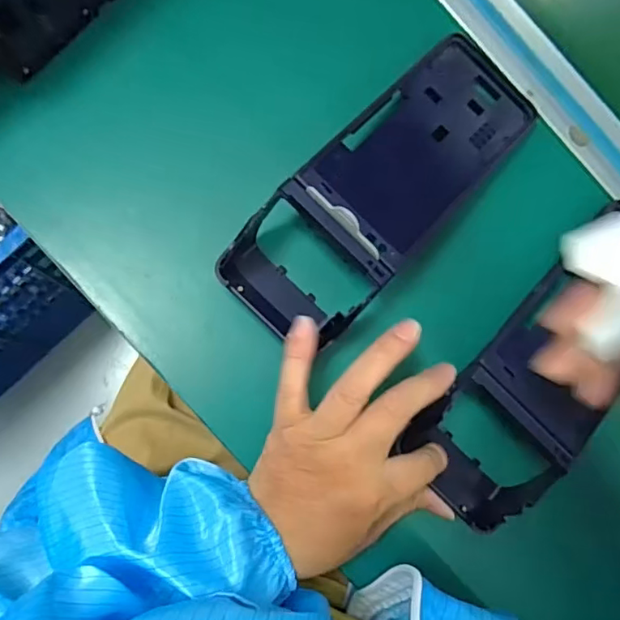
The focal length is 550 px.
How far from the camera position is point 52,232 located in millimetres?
340

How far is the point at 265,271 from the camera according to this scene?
35.0 cm

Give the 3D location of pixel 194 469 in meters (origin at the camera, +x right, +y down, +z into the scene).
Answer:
(-0.068, 0.095, 0.315)

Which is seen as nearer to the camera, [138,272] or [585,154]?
[138,272]

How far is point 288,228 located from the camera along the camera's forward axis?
0.36 metres

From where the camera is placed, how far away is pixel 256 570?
0.888ft

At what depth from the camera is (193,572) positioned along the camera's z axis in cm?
25.1

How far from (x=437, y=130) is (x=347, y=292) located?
4.47 inches

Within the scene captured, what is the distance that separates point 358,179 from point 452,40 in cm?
12.5

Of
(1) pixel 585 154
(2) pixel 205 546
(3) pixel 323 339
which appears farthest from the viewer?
(1) pixel 585 154

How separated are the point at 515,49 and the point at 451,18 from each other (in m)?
0.05

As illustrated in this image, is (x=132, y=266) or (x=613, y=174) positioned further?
(x=613, y=174)

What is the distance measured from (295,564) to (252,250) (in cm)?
18.8

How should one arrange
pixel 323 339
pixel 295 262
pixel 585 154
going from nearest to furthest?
pixel 323 339
pixel 295 262
pixel 585 154

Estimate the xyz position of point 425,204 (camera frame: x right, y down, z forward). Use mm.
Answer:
(69, -61, 346)

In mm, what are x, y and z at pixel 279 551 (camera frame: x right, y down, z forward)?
(-17, 132, 286)

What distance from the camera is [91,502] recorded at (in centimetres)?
27.4

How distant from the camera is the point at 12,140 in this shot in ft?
1.14

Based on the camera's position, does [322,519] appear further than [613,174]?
No

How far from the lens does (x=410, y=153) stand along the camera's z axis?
353 mm

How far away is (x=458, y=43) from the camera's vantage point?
38.6cm

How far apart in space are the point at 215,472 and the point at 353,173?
0.634 ft

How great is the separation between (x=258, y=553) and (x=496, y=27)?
36.7 cm
